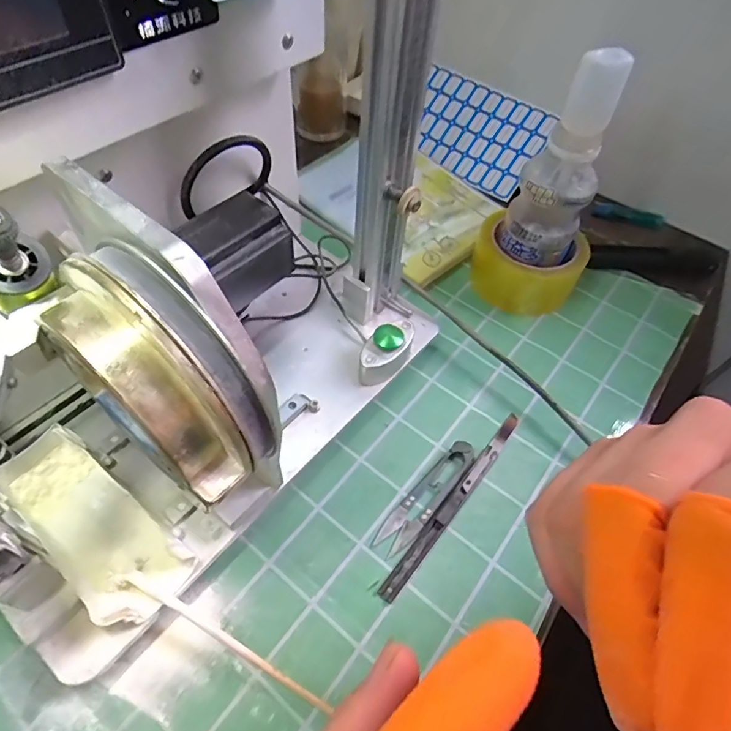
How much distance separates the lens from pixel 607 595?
0.12m

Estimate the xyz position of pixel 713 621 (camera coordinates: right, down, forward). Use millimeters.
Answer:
(77, 57, 106)

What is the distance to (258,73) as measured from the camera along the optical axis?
30.7cm

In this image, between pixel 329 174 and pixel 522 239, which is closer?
pixel 522 239

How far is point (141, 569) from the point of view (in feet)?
0.94

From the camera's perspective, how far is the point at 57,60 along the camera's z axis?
20.7 cm

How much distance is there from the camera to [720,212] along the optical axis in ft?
1.85

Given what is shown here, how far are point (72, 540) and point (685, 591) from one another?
0.32 metres

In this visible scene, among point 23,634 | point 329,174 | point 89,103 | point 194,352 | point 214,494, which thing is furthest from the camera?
point 329,174

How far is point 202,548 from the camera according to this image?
0.980ft

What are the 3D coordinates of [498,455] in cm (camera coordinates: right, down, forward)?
(10.2, 6.9, 36.9)

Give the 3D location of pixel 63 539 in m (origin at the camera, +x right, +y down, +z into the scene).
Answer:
(-0.186, 0.107, 0.296)

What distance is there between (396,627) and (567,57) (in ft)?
1.61

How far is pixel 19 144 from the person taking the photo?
0.22 metres

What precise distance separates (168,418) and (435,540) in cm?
22.0

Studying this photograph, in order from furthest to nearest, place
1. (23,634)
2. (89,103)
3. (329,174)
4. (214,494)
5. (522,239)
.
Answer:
(329,174)
(522,239)
(23,634)
(89,103)
(214,494)

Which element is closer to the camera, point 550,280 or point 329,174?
point 550,280

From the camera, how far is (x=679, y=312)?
46.8 cm

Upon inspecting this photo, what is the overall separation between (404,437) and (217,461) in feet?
0.66

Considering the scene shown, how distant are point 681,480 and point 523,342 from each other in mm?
325

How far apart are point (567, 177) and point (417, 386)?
205 mm

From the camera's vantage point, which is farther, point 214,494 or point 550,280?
point 550,280

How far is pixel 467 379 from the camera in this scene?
1.358 feet
